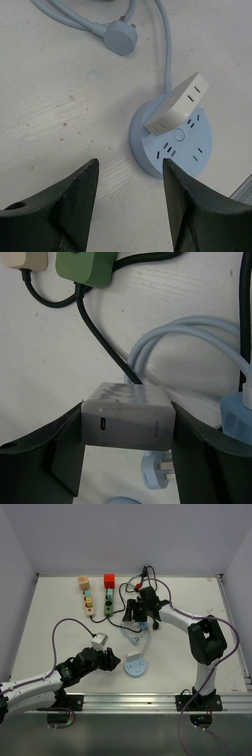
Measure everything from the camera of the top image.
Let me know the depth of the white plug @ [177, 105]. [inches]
6.4 in
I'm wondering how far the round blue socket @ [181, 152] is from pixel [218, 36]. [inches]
9.0 in
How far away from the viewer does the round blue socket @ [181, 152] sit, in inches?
8.8 in
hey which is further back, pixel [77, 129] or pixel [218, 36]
pixel [218, 36]
